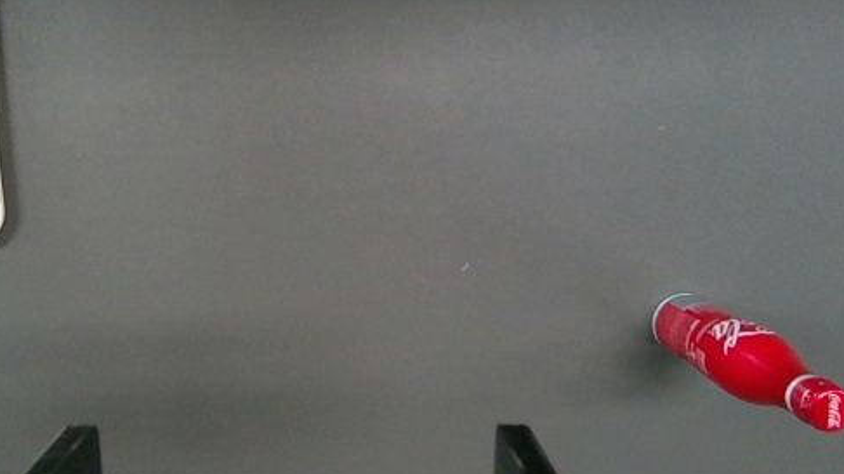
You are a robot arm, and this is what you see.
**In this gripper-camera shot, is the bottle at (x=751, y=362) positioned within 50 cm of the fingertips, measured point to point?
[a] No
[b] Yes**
[b]

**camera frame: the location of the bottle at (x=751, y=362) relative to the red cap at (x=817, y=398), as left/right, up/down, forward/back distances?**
0 cm to the left; 1 cm up; 5 cm forward.

